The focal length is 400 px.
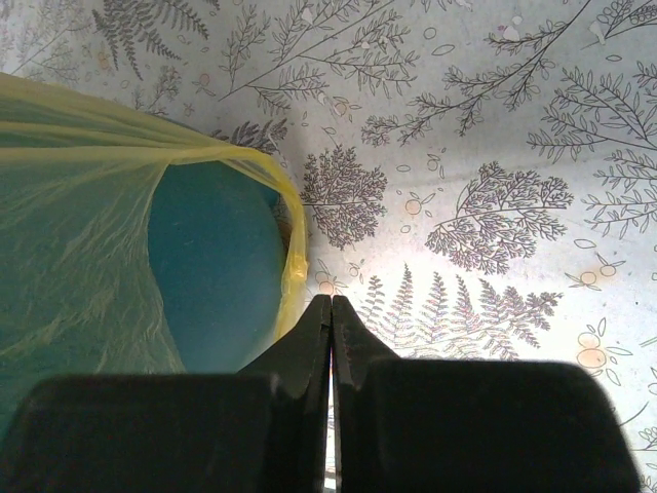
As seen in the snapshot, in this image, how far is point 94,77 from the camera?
0.33 metres

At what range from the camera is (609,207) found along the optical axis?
18.6 cm

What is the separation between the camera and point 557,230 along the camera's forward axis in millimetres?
198

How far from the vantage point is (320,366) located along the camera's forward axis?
0.09 metres

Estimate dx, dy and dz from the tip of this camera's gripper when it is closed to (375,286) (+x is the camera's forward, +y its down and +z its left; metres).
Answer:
(0.103, 0.003, -0.029)

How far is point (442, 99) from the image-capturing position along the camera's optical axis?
0.21 meters

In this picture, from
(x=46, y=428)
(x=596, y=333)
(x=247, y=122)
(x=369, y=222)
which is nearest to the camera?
(x=46, y=428)

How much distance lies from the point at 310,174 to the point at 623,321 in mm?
189

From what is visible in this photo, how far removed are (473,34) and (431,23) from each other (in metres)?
0.02

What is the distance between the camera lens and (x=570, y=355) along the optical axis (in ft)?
0.69

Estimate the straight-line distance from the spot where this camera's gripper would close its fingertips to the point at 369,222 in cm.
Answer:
10.5

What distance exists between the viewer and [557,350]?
21.1cm

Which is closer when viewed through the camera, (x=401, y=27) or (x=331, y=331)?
(x=331, y=331)

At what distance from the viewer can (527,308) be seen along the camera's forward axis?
0.701ft

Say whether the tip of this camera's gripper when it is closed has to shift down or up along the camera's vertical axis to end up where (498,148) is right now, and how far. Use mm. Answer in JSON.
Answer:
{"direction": "up", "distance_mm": 71}

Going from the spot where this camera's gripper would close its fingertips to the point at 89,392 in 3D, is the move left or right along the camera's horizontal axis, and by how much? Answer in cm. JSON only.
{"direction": "left", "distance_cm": 2.0}

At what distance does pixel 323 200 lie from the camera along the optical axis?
255mm

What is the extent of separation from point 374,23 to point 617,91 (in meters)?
0.12

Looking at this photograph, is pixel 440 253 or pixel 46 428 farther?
pixel 440 253

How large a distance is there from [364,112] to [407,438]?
22.1 centimetres

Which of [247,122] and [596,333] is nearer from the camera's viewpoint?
[596,333]

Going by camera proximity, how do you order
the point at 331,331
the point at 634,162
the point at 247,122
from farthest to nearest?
the point at 247,122, the point at 634,162, the point at 331,331

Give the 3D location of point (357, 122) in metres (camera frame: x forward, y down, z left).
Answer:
(0.233, -0.076, -0.016)

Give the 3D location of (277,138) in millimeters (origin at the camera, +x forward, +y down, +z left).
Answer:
(260, -74, 34)

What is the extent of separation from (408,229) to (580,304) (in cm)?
9.7

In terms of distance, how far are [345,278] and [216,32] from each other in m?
0.18

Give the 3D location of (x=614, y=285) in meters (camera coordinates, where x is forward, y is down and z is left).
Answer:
(0.192, 0.016, -0.139)
